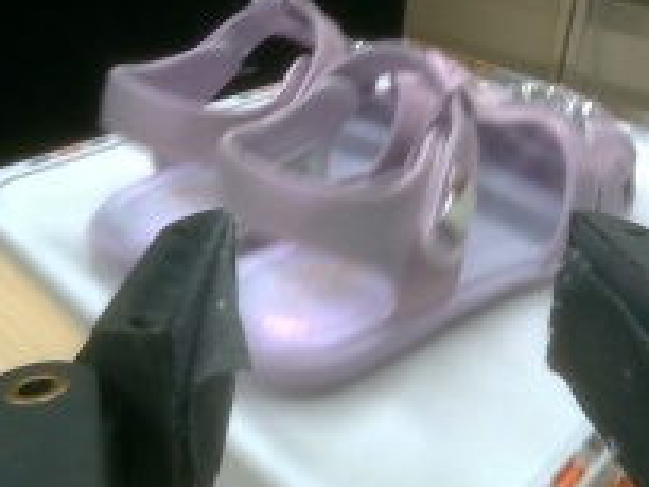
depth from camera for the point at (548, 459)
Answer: Approximately 0.160m.
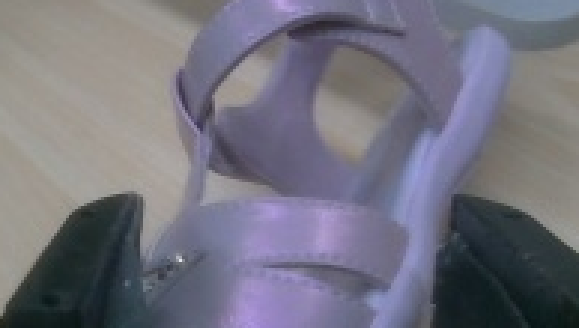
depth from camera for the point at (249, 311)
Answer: Approximately 0.087m.
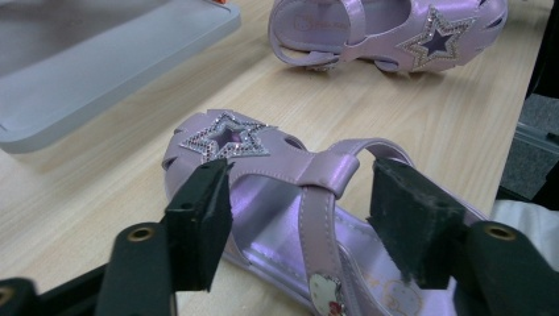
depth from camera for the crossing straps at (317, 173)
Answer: Approximately 0.106m.
